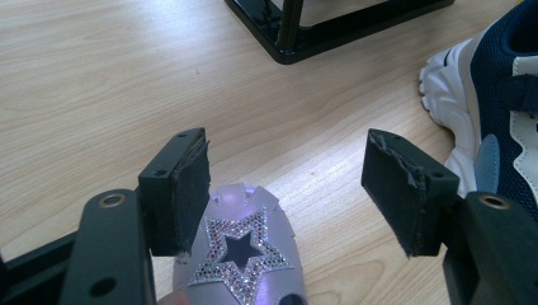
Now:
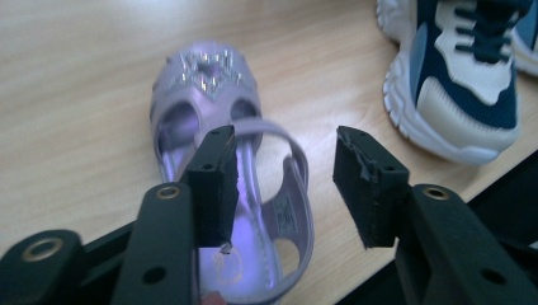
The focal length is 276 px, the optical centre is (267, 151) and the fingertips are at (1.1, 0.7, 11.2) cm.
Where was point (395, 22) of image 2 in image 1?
[446, 108]
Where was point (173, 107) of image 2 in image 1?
out of view
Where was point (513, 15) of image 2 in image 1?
out of view
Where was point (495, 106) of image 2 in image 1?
out of view
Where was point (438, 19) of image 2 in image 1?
[513, 135]
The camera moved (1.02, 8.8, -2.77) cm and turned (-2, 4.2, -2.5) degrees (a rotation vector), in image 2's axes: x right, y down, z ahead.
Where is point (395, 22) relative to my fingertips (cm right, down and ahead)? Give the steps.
Match in image 1: (446, 108)
Lens distortion: small
With the camera's turn undone = (446, 108) rotated by (2, -4.2, 2.5) degrees = (421, 107)
Shift in y = 107 − 22 = 85 px
Pixels from centre = 107 − 151 = -44 px
Depth = (focal length × move down − pixels from centre × move ahead) / shift = (276 × 8.8 − (-44) × (-2.77)) / 85 = (2428.8 − 121.88) / 85 = 2306.92 / 85 = 27.1 cm
Right of the camera ≈ 12.7 cm
Down from the camera ≈ -12.9 cm
From the fingertips = (right, down, depth) − fingertips = (12.7, -12.9, 27.1) − (1.1, 0.7, 11.2) = (11.6, -13.6, 15.9) cm
Is that point where the fingertips would close? no
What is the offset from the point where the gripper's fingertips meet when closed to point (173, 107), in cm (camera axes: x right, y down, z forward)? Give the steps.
Match in image 1: out of view, so can't triangulate
Depth by eye ≈ 14.7 cm
Right of the camera = (x − centre x) × depth / focal length = (173 − 267) × 14.7 / 276 = -5.0 cm
Down from the camera = (y − centre y) × depth / focal length = (107 − 151) × 14.7 / 276 = -2.3 cm
From the fingertips = (right, down, depth) − fingertips = (-5.0, -2.3, 14.7) − (1.1, 0.7, 11.2) = (-6.1, -3.0, 3.5) cm
Is that point where the fingertips would close? no
